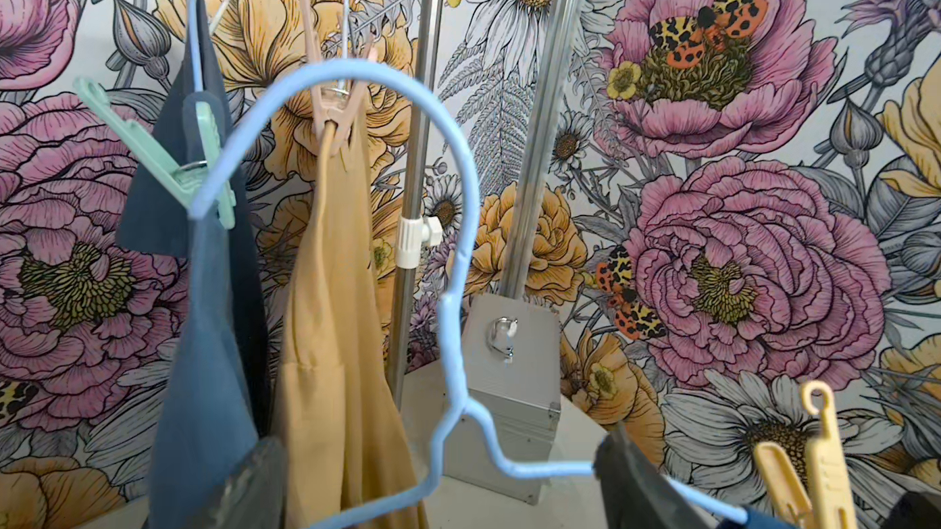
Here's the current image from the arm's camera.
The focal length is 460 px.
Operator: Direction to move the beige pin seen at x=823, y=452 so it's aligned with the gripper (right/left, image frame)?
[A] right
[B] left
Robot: B
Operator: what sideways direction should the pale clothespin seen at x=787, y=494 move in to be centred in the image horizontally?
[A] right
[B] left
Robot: B
